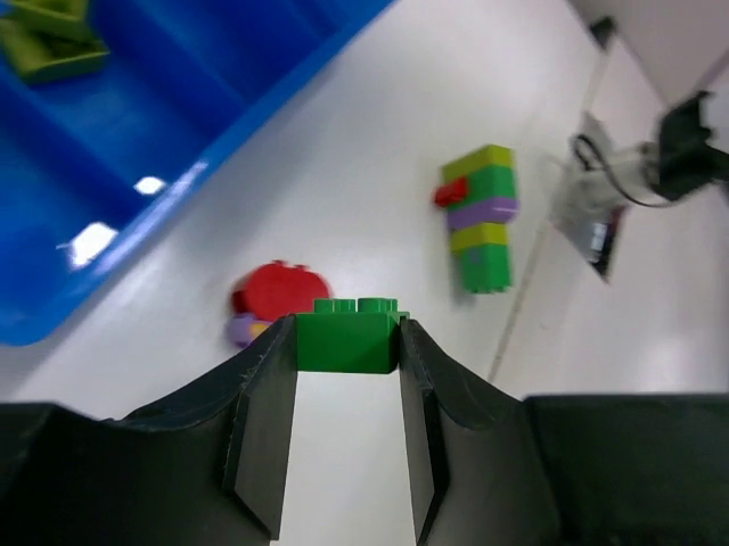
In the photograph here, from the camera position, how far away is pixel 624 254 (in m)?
0.611

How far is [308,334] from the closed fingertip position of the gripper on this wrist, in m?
0.014

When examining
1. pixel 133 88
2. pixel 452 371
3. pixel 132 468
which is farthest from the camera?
pixel 133 88

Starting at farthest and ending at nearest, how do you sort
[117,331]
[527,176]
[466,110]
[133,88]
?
[527,176]
[466,110]
[133,88]
[117,331]

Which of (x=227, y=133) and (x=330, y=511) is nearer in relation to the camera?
(x=227, y=133)

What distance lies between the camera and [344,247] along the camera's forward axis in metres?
0.366

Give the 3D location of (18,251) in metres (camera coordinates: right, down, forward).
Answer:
(-0.193, -0.012, 0.243)

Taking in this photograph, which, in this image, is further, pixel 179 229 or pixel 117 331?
pixel 179 229

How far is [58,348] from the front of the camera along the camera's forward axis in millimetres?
250

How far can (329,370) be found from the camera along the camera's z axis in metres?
0.142

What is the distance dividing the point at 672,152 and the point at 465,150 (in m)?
0.215

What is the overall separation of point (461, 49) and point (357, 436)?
0.415 m

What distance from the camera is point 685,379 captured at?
650mm

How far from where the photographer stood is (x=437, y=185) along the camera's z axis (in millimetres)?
435

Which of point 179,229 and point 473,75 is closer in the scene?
point 179,229

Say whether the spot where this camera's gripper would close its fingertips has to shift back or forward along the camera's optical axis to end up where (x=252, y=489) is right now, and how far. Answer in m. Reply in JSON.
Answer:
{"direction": "back", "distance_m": 0.063}

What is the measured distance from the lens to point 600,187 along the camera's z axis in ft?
1.762

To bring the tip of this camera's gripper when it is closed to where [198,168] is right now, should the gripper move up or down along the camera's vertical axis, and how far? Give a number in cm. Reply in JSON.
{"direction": "up", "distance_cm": 7.1}

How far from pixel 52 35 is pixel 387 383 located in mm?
319

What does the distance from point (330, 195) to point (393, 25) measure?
0.200 m

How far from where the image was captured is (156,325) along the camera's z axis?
28.0 centimetres

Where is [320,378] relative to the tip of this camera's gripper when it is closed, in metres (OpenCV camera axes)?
(-0.030, 0.061, 0.187)

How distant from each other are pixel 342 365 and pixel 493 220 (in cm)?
29.4

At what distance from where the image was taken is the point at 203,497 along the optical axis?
0.062m

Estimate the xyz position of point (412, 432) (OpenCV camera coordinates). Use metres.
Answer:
(0.010, 0.037, 0.103)

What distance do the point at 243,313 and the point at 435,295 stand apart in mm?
188

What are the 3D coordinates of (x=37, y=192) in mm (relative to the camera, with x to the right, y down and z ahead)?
(-189, -46, 252)
